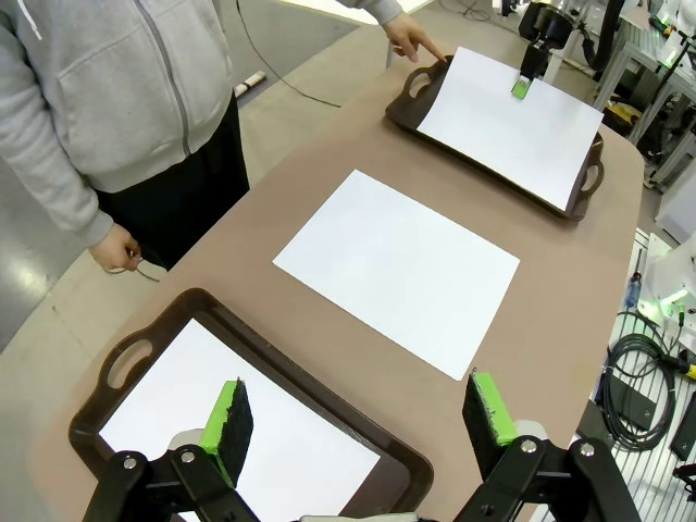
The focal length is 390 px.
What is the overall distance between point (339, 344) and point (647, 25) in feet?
7.283

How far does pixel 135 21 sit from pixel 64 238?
1732 mm

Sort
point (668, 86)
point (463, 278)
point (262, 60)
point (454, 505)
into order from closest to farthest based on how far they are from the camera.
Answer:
point (454, 505) → point (463, 278) → point (668, 86) → point (262, 60)

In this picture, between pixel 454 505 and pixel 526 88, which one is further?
pixel 526 88

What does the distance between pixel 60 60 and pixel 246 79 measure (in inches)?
74.93

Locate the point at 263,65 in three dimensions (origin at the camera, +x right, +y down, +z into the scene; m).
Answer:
(-0.541, -1.275, 2.057)

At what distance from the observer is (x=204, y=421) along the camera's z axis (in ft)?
1.447

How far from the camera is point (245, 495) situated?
0.406 metres

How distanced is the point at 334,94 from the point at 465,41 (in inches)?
51.57

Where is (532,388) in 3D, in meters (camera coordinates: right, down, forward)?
(0.241, 0.148, 0.481)

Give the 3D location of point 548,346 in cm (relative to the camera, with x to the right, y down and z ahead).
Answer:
(27.7, 9.5, 50.8)

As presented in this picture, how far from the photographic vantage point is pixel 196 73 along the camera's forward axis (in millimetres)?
488

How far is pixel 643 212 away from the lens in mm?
1794

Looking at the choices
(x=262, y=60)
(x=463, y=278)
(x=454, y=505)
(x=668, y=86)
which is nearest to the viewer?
(x=454, y=505)

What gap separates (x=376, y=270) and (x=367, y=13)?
0.810 metres

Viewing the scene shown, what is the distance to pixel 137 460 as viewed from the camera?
0.283 feet

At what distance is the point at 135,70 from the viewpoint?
405mm

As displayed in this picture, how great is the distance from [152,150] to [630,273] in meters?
0.964

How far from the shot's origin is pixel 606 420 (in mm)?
599

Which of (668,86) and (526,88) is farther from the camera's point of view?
(668,86)

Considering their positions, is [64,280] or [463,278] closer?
[463,278]

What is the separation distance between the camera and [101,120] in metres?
0.418

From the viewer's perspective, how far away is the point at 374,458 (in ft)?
1.426
